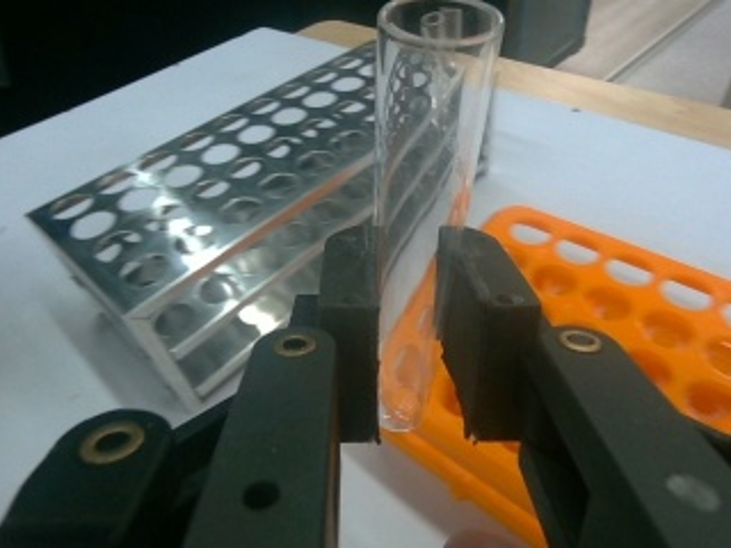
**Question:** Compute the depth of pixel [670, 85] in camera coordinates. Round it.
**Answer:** Around 70 in.

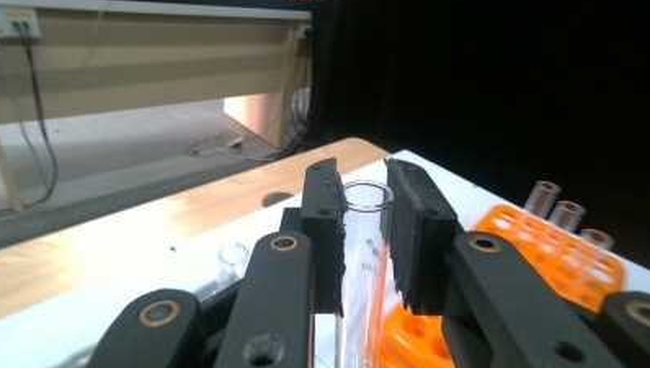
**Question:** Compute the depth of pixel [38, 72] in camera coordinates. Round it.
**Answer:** Around 44 in.

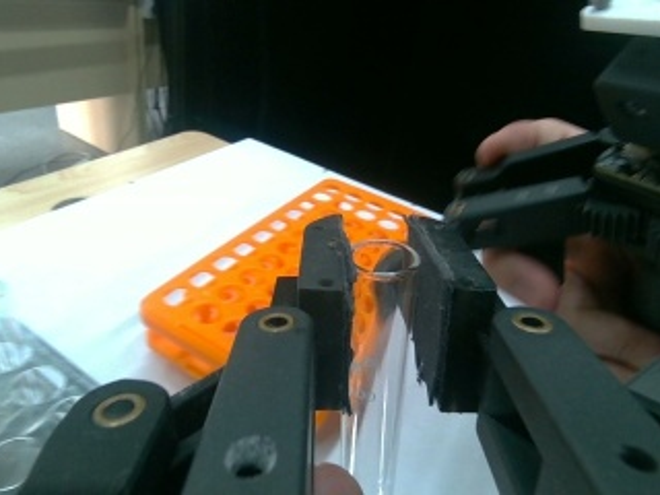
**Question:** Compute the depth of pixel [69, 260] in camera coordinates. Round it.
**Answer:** Around 14 in.

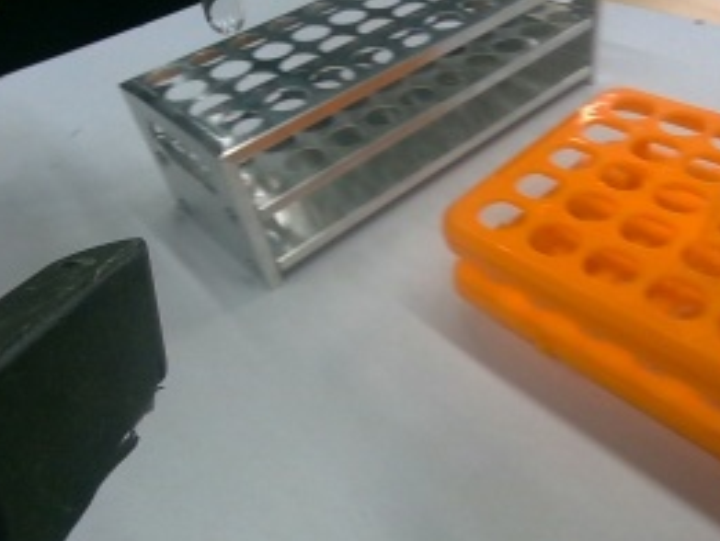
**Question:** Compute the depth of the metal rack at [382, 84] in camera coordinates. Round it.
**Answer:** Around 10 in.

